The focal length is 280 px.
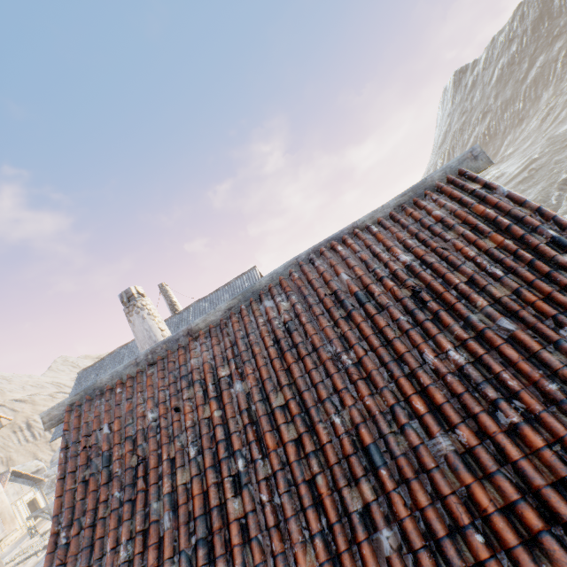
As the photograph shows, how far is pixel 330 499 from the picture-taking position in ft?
8.77

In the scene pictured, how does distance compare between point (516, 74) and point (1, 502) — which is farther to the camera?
point (516, 74)

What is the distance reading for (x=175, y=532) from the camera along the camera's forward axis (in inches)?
122

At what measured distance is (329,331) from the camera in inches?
145

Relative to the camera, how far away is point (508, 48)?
75.3 meters

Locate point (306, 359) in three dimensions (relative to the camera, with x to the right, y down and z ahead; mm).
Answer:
(287, 963, 3604)

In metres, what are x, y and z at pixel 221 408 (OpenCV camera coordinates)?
(-0.81, 1.65, 3.74)

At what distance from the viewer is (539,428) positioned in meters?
2.39

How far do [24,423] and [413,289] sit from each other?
96425 millimetres

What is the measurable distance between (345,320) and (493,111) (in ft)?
337

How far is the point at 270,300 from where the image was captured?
4469 millimetres

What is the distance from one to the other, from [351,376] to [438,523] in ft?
4.56

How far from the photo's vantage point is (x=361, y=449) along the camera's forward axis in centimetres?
284

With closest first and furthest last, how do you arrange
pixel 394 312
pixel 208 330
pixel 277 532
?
pixel 277 532 → pixel 394 312 → pixel 208 330

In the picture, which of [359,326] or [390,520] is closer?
[390,520]

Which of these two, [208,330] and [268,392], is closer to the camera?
[268,392]

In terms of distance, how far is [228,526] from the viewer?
2.91 metres

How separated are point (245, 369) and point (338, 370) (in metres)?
1.28

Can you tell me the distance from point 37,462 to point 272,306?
67844mm

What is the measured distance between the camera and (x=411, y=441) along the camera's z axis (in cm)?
268

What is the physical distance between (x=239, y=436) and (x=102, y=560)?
2051 mm

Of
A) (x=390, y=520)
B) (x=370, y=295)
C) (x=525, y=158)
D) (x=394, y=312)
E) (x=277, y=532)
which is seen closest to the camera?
(x=390, y=520)

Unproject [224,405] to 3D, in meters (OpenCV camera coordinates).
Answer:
(-0.77, 1.60, 3.72)
